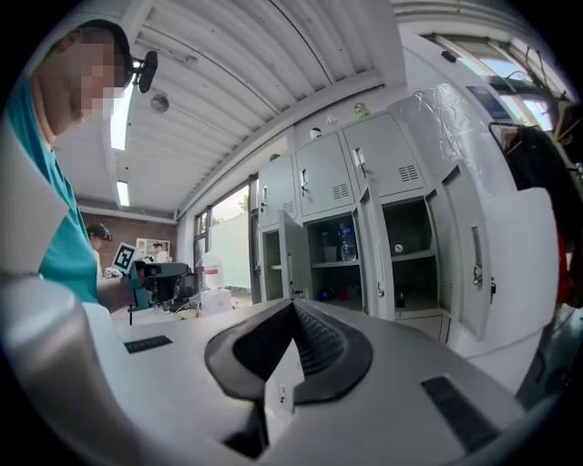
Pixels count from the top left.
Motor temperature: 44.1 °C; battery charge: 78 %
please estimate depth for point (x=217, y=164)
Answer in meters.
around 2.20 m
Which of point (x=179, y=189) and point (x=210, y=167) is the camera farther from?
point (x=179, y=189)
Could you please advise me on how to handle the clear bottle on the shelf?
Grip gently and keep upright.
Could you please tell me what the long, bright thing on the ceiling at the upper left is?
It is a ceiling light.
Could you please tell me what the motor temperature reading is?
The motor temperature is 44.1 °C.
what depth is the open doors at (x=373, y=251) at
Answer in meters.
around 0.37 m
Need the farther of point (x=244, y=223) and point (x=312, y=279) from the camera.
point (x=244, y=223)
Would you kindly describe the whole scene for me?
This is a wide, fisheye view of a room with a white ridged ceiling and a row of grey metal storage units along one side. Someone in a teal top stands close to the camera, and equipment and another person can be seen in the background. Dark gripper jaws are in the foreground.
